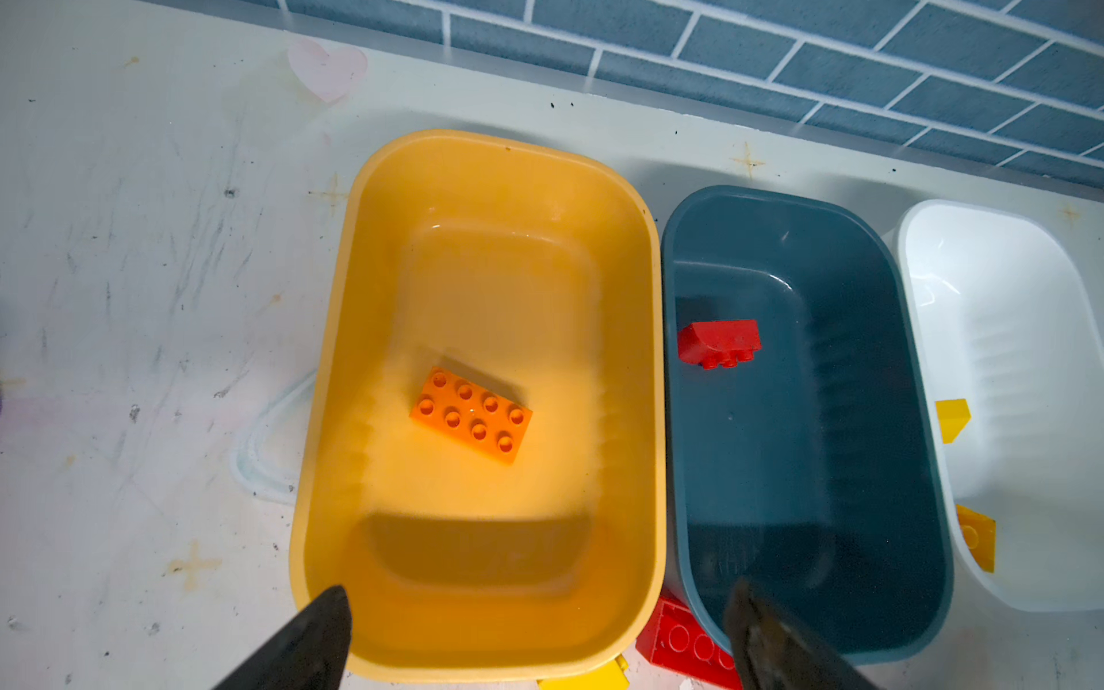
- real length of the long orange plastic brick at <457, 408>: 0.063 metres.
- est. distance the white tub at <983, 295> to the yellow tub at <496, 566>: 0.427 metres.
- closer to viewer the white tub at <983, 295> vs the long orange plastic brick at <457, 408>: The long orange plastic brick.
